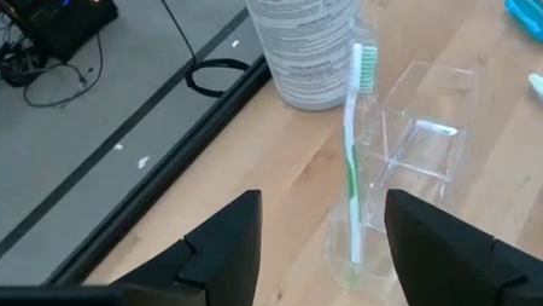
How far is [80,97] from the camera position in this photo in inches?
78.09

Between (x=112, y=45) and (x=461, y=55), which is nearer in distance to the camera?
(x=461, y=55)

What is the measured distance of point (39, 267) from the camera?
146.8cm

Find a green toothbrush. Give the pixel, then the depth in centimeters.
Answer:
(352, 177), 26.6 centimeters

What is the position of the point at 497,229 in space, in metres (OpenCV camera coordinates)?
(0.181, 0.061, 0.307)

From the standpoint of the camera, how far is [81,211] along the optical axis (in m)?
1.563

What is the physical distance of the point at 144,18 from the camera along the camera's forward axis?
2255mm

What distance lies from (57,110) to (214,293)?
2.196 m

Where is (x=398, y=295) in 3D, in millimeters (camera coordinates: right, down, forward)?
(98, 109, 300)

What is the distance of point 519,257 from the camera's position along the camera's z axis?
0.067m

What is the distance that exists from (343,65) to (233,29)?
1.710 meters

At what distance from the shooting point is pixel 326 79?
0.381 metres

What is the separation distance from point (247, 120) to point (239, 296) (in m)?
0.369

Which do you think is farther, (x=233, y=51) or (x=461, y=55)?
(x=233, y=51)

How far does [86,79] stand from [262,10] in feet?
6.552

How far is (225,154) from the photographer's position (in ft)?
1.399

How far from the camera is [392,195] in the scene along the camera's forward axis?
0.102 m

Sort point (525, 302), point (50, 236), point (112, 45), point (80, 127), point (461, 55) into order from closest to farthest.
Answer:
point (525, 302), point (461, 55), point (50, 236), point (80, 127), point (112, 45)
